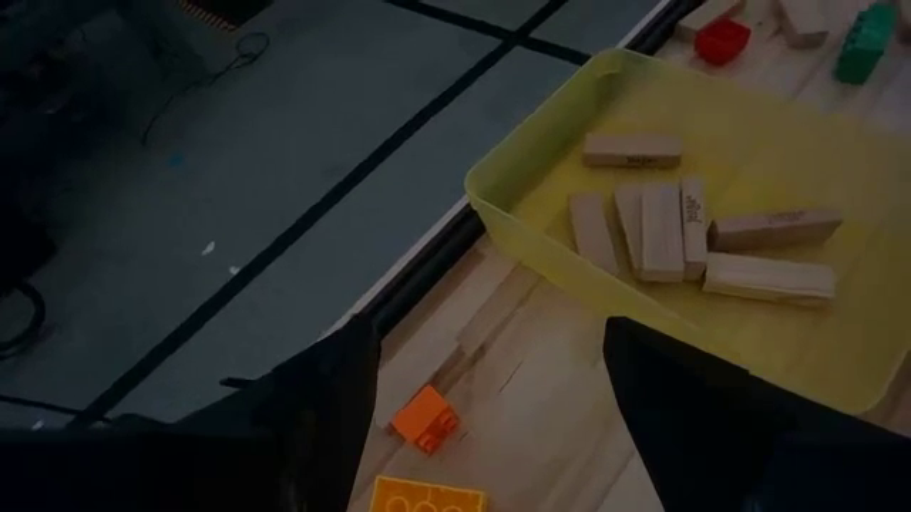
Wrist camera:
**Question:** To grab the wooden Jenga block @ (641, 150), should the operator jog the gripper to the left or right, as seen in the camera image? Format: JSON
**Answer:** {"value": "right"}

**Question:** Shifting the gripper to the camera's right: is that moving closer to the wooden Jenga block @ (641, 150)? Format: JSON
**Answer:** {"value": "yes"}

